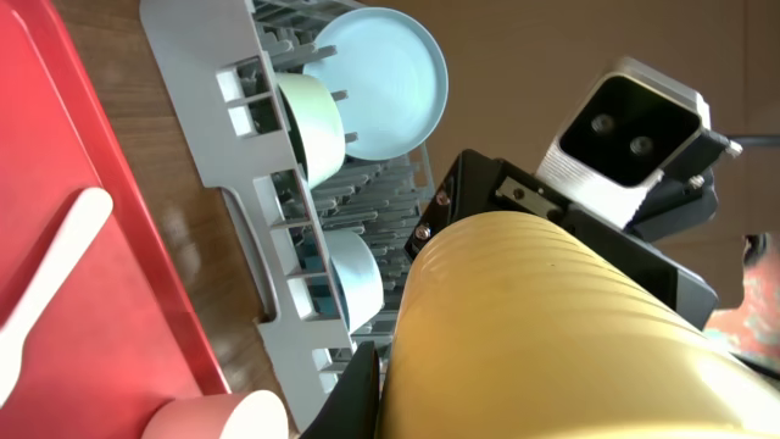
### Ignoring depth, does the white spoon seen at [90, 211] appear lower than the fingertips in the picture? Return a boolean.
False.

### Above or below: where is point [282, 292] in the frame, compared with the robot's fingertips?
Above.

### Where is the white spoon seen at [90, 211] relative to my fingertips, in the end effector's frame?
Left: 199 millimeters, down: 37 millimeters and forward: 165 millimeters.

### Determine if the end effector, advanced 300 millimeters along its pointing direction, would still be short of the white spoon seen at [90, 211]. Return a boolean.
False

